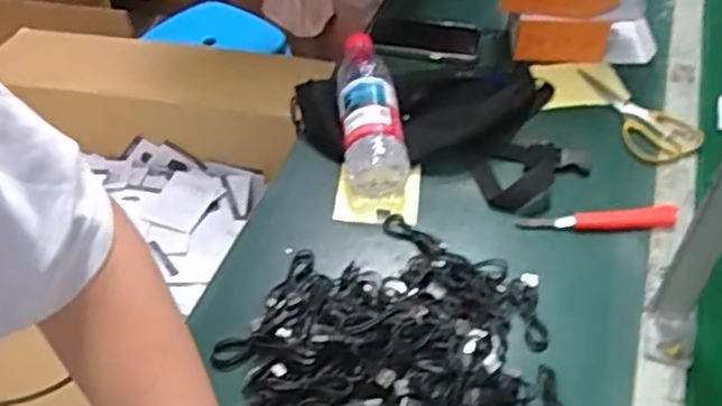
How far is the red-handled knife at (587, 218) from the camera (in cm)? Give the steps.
Opposite edges: (515, 224), (676, 215)
True size across the line of sight ≈ 16.4 cm
Size in pixels = sqrt((676 - 515)^2 + (224 - 215)^2) = 161 px
Focal length ≈ 720 px
Distance = focal length * true size / size in pixels = 720 * 16.4 / 161 = 73.3 cm
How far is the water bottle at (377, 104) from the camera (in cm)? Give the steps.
Opposite edges: (351, 34), (383, 197)
True size across the line of sight ≈ 18.9 cm
Size in pixels = sqrt((383 - 351)^2 + (197 - 34)^2) = 166 px
Distance = focal length * true size / size in pixels = 720 * 18.9 / 166 = 82.0 cm
